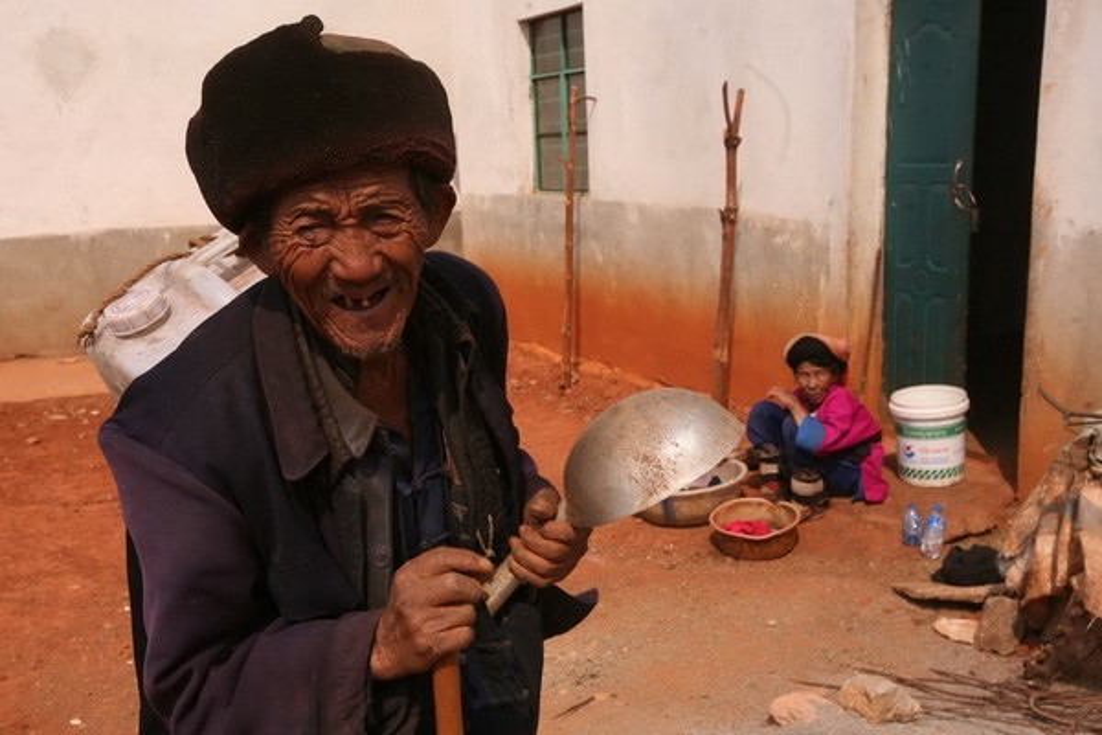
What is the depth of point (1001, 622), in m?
3.604
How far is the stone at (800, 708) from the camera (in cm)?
324.4
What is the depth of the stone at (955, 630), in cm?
374.3
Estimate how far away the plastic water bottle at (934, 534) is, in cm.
444.1
